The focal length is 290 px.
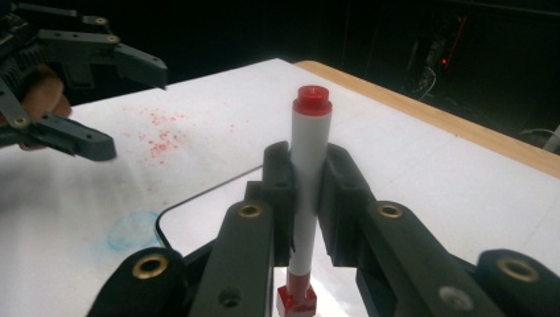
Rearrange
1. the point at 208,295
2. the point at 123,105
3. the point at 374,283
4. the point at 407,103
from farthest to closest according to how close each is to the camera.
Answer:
the point at 407,103 > the point at 123,105 > the point at 374,283 > the point at 208,295

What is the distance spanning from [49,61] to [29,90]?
0.026m

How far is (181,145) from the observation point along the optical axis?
0.359 meters

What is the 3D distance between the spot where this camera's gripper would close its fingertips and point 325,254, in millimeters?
142

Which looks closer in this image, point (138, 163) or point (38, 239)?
point (38, 239)

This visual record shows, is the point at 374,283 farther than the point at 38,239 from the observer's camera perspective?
No

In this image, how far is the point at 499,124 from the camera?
154.1 cm

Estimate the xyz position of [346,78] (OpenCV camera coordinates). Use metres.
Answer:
(0.138, -0.164, 0.591)

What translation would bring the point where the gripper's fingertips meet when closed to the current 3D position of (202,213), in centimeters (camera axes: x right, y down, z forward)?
(-8.0, 4.5, 15.4)

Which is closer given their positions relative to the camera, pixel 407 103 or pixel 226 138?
pixel 226 138

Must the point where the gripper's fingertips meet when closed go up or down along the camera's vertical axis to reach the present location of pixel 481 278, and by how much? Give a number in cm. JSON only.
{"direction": "down", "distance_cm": 1.7}

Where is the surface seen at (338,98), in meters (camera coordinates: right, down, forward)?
(0.098, -0.099, 0.476)

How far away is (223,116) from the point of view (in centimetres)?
42.0

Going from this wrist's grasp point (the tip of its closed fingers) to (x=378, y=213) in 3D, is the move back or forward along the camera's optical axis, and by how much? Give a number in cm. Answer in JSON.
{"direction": "back", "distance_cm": 4.3}

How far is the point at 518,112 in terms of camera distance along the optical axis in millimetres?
1443

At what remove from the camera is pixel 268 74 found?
1.825 ft

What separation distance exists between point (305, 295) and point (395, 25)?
1494 mm

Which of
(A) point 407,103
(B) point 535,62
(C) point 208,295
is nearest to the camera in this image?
(C) point 208,295

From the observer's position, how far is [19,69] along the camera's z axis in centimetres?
19.5

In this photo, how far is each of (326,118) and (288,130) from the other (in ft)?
1.019

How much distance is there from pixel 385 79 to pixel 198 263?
158.7 centimetres

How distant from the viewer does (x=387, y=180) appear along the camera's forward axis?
1.027 feet

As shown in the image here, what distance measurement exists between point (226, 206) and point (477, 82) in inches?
72.14

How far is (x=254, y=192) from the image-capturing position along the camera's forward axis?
8.6 cm

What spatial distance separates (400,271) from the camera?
0.053 m

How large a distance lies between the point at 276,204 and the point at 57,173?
339 millimetres

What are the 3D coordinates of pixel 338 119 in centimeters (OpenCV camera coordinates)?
(8.6, -5.6, 41.9)
